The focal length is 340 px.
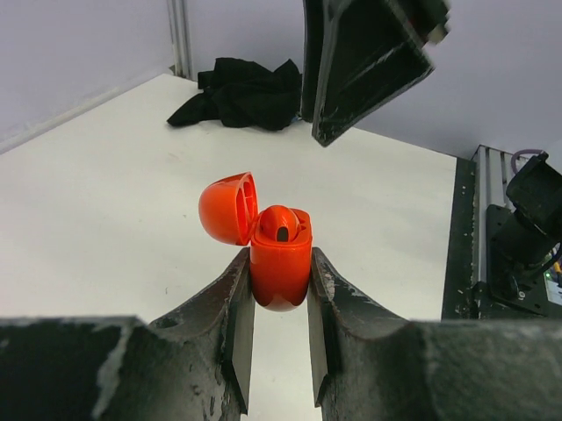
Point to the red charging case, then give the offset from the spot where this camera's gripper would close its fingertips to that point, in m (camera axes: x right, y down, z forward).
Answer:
[281, 264], offset (0.001, -0.002, -0.044)

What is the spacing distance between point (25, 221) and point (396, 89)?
48.9 centimetres

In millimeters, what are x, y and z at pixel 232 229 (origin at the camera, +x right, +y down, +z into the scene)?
(-17, 6, 105)

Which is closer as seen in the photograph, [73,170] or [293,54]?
[73,170]

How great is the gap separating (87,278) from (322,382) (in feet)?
1.298

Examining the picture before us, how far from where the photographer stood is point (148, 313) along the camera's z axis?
373 mm

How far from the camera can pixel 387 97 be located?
0.695ft

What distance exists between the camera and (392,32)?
0.616 ft

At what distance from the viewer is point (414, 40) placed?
18.7 cm

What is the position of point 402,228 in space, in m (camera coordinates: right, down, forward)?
(0.174, 0.028, 0.512)

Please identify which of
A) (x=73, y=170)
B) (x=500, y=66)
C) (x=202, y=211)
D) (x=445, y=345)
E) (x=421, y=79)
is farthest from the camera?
(x=500, y=66)

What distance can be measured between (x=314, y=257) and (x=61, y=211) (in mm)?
472

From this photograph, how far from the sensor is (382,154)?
65.6 centimetres

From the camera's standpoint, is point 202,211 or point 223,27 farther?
point 223,27

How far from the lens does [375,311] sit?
0.080 metres

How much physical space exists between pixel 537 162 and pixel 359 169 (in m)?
0.270

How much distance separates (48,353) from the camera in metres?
0.032

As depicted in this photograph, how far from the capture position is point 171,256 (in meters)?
0.433
